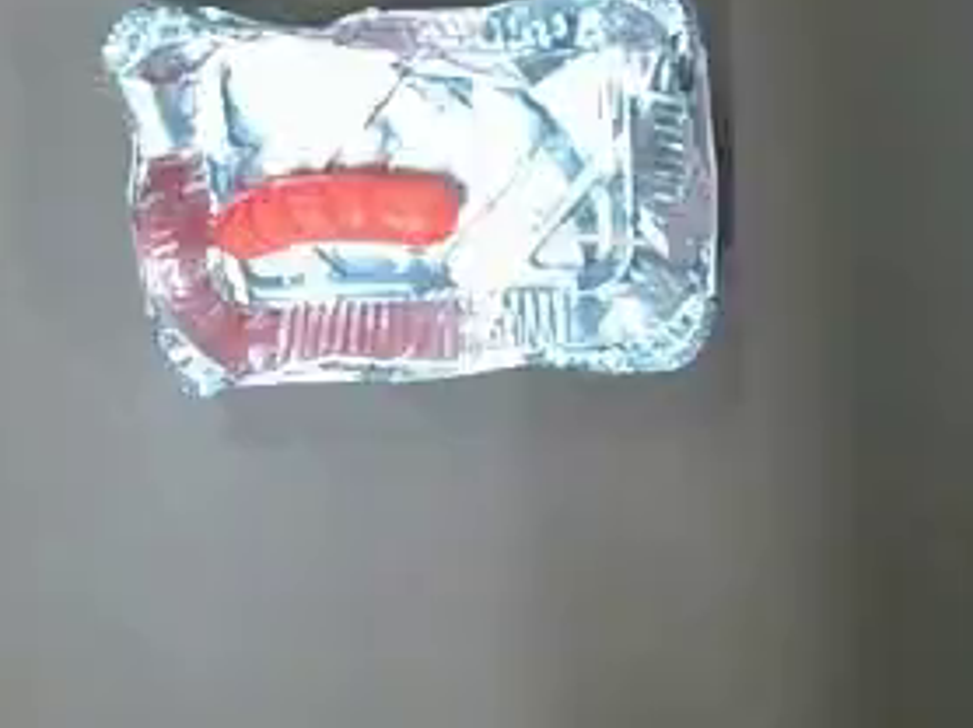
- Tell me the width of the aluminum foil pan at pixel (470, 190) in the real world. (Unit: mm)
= 141
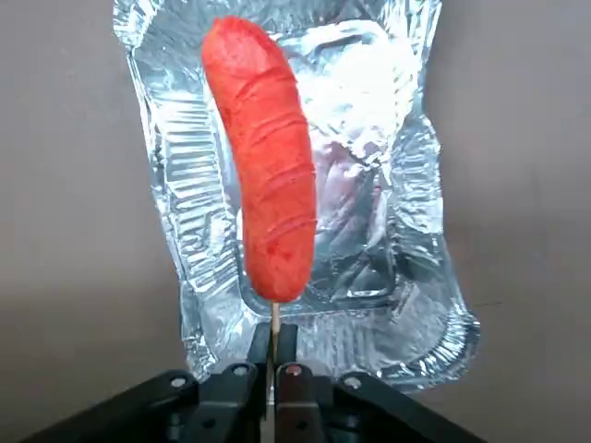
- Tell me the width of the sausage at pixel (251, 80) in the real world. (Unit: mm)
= 24
